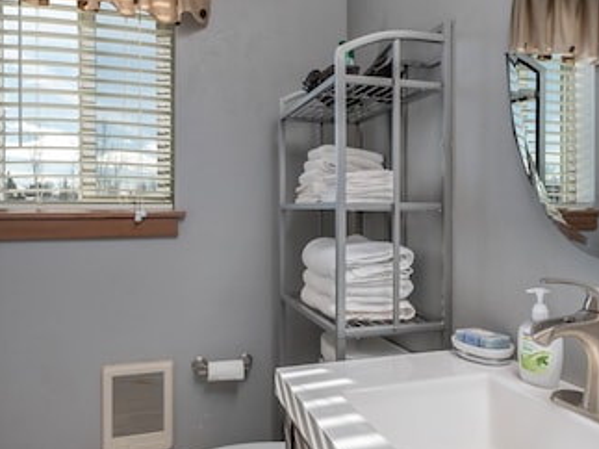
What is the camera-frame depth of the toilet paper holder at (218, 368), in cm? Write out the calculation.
Opposite edges: (192, 371), (252, 367)
Physical size across the line of sight ~ 20.8 cm
Size in the image = sqrt((252 - 192)**2 + (371 - 367)**2) = 60 px
Focal length ~ 530 px
Depth = focal length * physical size / size in the image = 530 * 20.8 / 60 = 183.7 cm
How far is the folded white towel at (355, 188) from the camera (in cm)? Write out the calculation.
Opposite edges: (297, 187), (393, 185)
Physical size across the line of sight ~ 24.3 cm
Size in the image = sqrt((393 - 297)**2 + (187 - 185)**2) = 96 px
Depth = focal length * physical size / size in the image = 530 * 24.3 / 96 = 134.2 cm
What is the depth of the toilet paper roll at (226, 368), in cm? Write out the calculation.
Opposite edges: (206, 371), (246, 369)
Physical size across the line of sight ~ 13.8 cm
Size in the image = sqrt((246 - 206)**2 + (371 - 369)**2) = 40 px
Depth = focal length * physical size / size in the image = 530 * 13.8 / 40 = 182.8 cm
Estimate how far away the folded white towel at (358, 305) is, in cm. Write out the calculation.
Opposite edges: (300, 299), (415, 315)
Physical size across the line of sight ~ 29.4 cm
Size in the image = sqrt((415 - 300)**2 + (315 - 299)**2) = 116 px
Depth = focal length * physical size / size in the image = 530 * 29.4 / 116 = 134.3 cm
